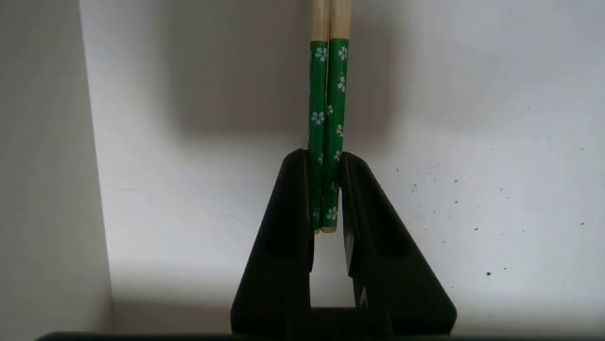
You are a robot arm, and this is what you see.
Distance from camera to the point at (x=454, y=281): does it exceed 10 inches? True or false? False
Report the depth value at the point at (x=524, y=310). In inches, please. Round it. 8 inches
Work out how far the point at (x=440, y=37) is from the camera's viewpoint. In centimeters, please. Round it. 14 centimeters
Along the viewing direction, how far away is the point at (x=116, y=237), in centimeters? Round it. 16 centimeters
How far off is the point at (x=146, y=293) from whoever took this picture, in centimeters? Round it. 18 centimeters
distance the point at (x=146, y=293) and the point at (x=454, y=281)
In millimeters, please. 182 millimeters
